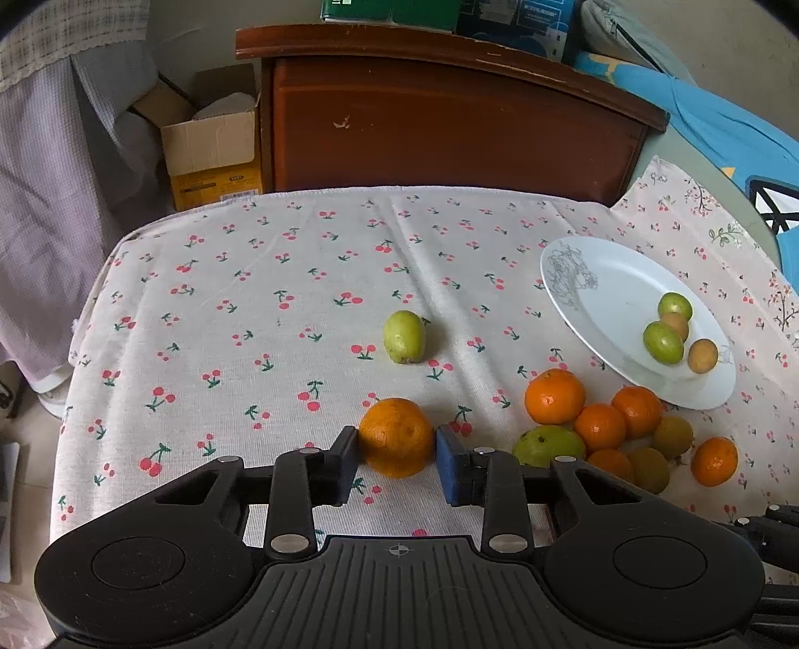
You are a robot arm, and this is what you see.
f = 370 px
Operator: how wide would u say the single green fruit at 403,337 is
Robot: About 2.4 centimetres across.
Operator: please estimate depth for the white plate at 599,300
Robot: The depth is 27.6 centimetres.
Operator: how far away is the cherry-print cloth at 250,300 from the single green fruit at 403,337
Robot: Just about 10.8 centimetres.
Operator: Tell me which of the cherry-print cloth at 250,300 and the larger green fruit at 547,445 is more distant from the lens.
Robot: The cherry-print cloth is deeper.
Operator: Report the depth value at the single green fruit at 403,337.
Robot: I'd estimate 20.2 centimetres.
